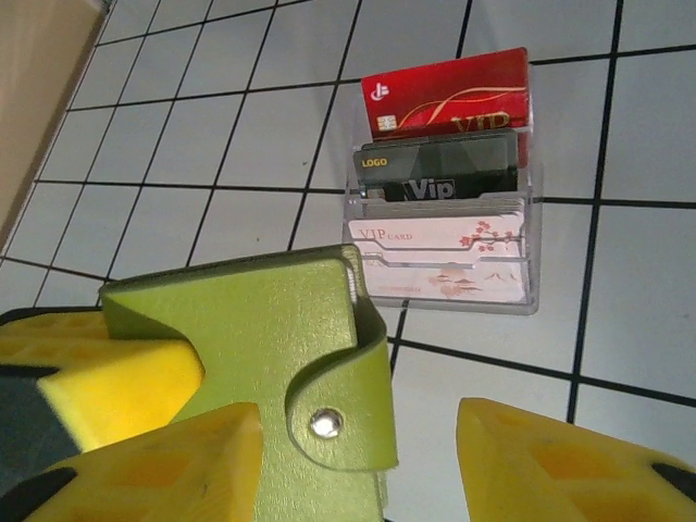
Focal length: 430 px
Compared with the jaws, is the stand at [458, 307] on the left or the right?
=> right
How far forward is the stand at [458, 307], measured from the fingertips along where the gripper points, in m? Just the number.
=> 0.152
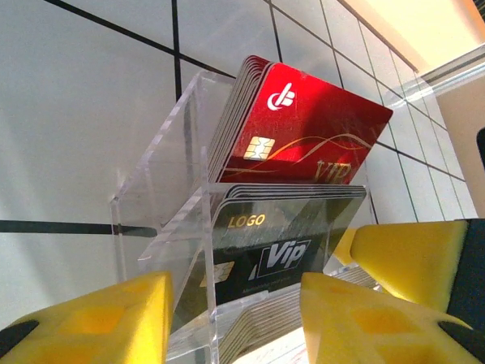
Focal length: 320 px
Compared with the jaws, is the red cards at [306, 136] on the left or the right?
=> right
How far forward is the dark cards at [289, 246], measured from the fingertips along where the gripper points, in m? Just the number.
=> 0.029
